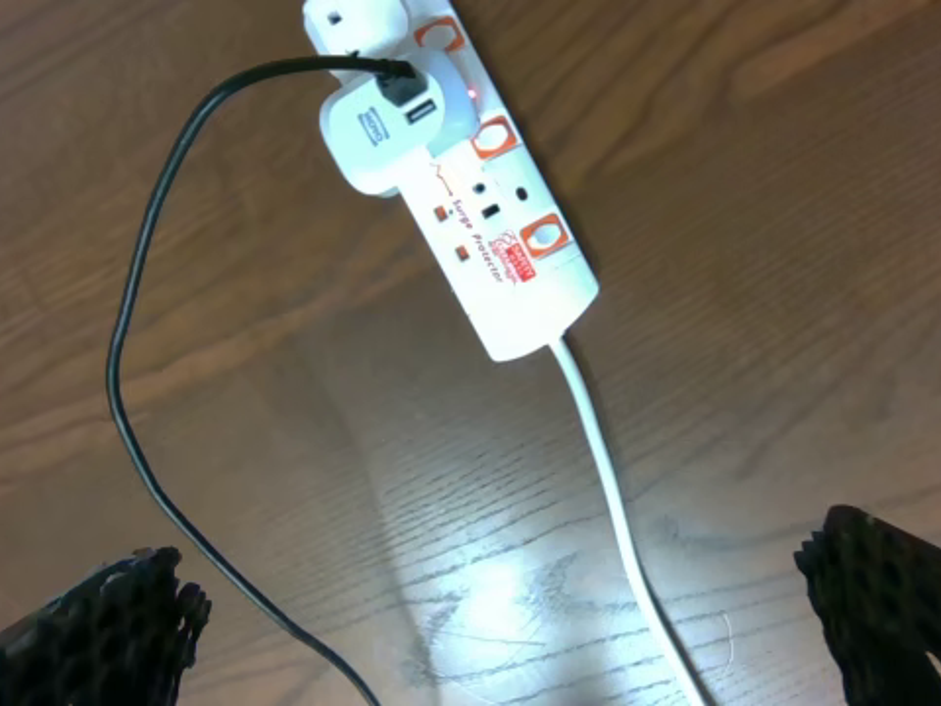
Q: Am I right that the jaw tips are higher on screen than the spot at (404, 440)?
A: No.
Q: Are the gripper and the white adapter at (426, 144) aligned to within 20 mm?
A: No.
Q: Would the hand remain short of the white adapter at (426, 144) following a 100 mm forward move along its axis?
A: Yes.
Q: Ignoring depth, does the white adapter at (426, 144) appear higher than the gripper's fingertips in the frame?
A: Yes.
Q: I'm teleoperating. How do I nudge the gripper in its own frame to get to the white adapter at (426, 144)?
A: Left by 21 mm, up by 37 mm, forward by 224 mm.
